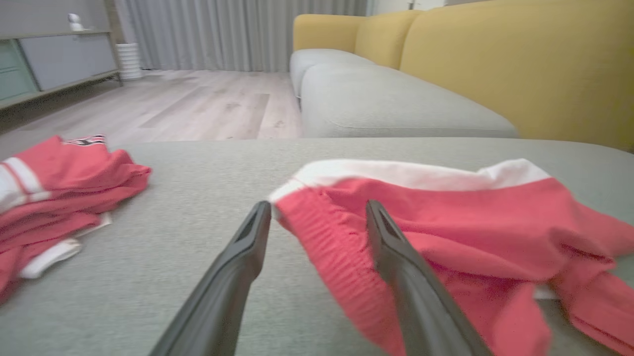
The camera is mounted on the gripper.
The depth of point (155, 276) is 17.2cm.
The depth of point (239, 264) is 7.5cm.
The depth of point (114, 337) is 13.9cm.
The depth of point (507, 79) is 74.4cm.
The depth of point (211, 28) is 305.2cm.
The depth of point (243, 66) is 331.2cm.
